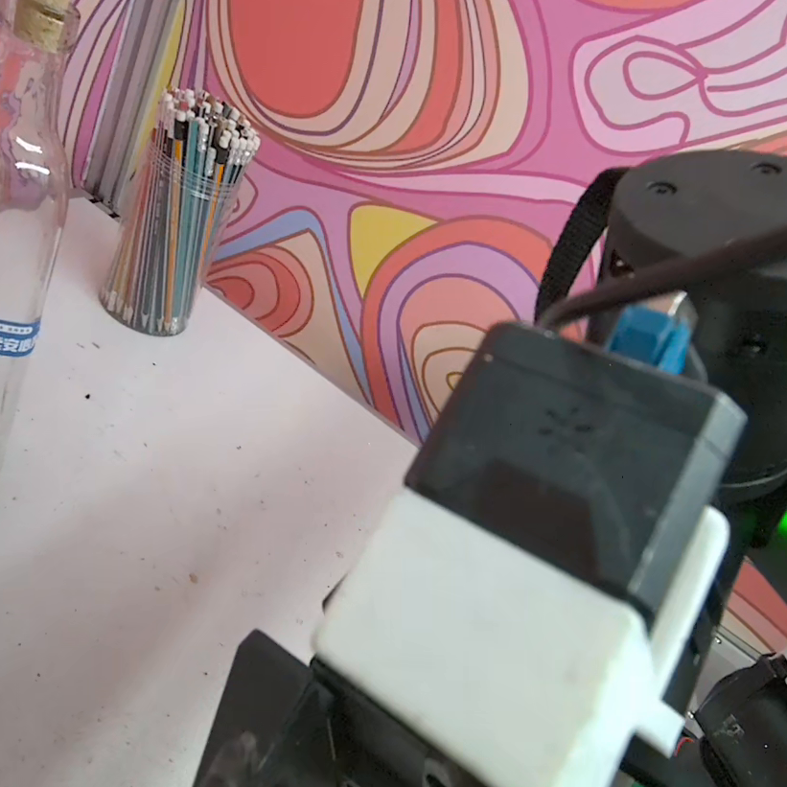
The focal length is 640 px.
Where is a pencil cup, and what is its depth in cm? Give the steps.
Position in the image: (171, 221)
Edge pixels: (133, 328), (198, 156)
Apparent size = √((198 - 133)² + (328 - 156)²) = 184 px
True size ≈ 15.7 cm
Distance = focal length · true size / apparent size = 640 · 15.7 / 184 = 54.6 cm
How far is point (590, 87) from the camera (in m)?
0.59
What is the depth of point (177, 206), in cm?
53.4
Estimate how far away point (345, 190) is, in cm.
70.0
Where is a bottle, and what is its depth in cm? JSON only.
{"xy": [5, 166], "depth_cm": 28.5}
